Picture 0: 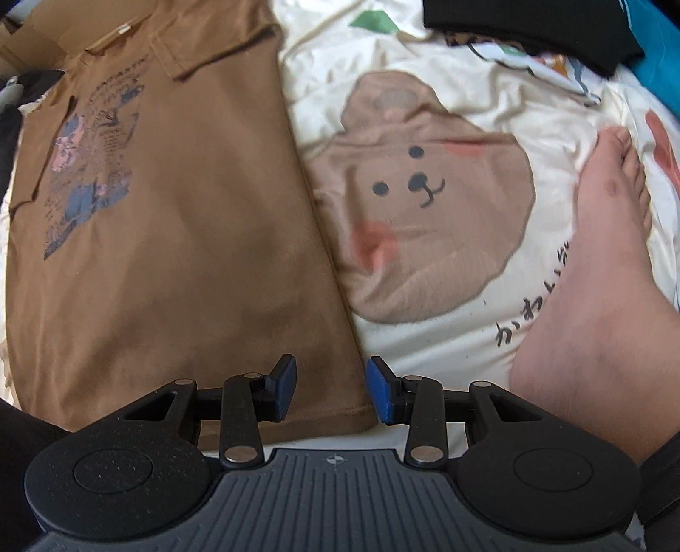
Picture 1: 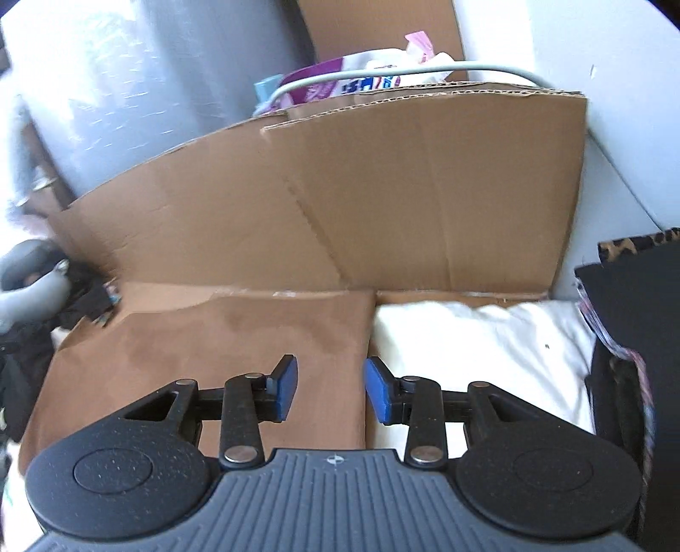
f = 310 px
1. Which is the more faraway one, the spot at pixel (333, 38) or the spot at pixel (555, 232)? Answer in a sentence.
The spot at pixel (333, 38) lies farther out.
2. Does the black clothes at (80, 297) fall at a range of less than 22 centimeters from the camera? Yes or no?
no
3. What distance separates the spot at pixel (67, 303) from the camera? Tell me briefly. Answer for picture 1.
Somewhere near 46.0 centimeters.
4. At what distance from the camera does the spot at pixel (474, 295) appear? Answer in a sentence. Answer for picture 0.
The camera is 21.6 centimeters from the spot at pixel (474, 295).
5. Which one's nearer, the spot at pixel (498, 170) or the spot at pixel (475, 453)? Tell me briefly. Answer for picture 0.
Closer: the spot at pixel (475, 453)
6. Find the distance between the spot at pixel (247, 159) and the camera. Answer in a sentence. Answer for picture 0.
The camera is 23.4 centimeters from the spot at pixel (247, 159).
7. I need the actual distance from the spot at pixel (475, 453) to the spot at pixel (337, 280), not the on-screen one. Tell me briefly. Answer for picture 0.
About 17.9 centimeters.
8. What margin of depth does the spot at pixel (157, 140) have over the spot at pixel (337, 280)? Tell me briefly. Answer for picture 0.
Looks like 3.7 centimeters.
